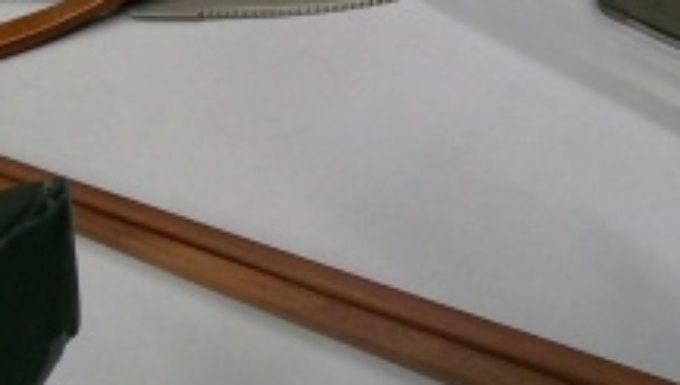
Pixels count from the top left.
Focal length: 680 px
Operator: How far back from the lens is pixel column 377, row 95? Reply in plain English.
Robot: About 7.7 inches from the camera.
Operator: Going by depth from the camera, is pixel column 499, row 198 the nearer one relative to pixel column 368, row 320? Answer yes or no.
Robot: No.
Operator: Is pixel column 57, row 239 in excess of 2 inches from the lens? Answer yes or no.
Robot: Yes.
Operator: Between pixel column 57, row 239 and pixel column 368, row 320, how far is it? Reply in plain English.
Robot: Approximately 3.1 inches.
Operator: Need depth of pixel column 158, row 32 from the camera. Reply in plain English.
Robot: Close to 8.9 inches.
